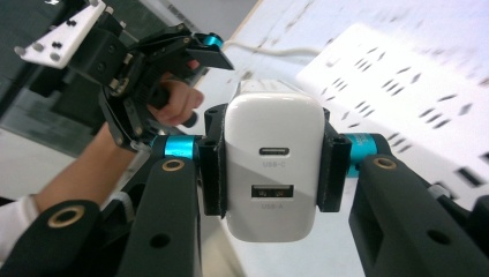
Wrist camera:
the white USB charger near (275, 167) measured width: 1.3 inches
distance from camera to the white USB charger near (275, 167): 3.6 inches
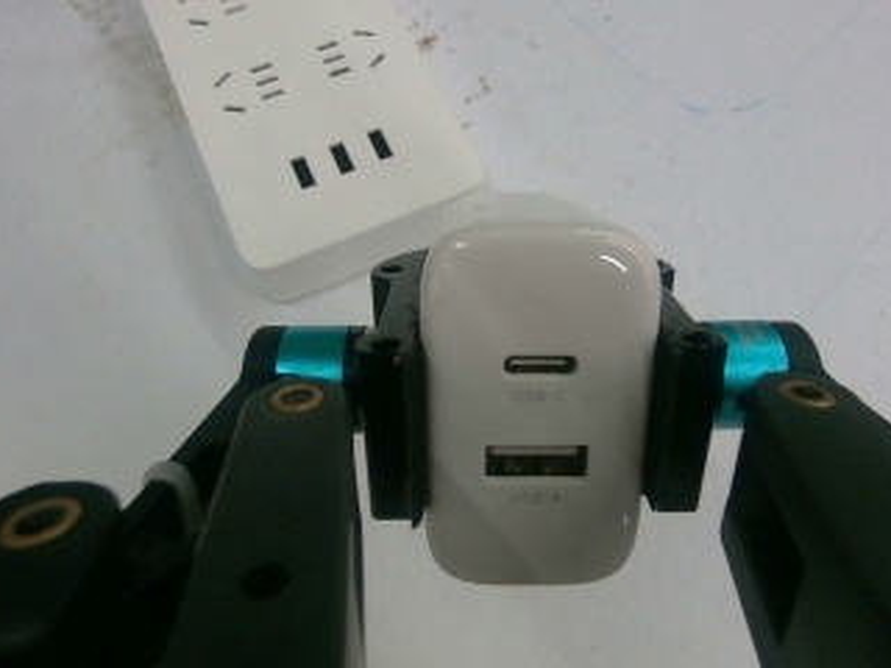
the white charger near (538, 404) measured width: 1.3 inches
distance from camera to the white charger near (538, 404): 3.6 inches
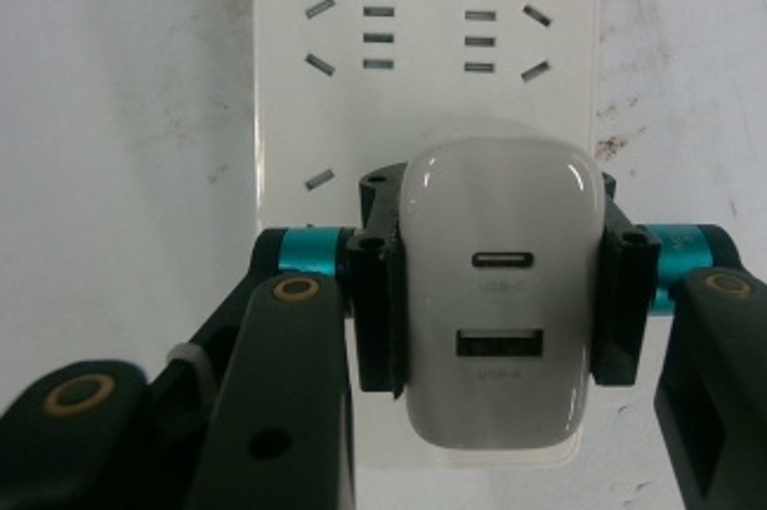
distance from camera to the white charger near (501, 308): 3.6 inches
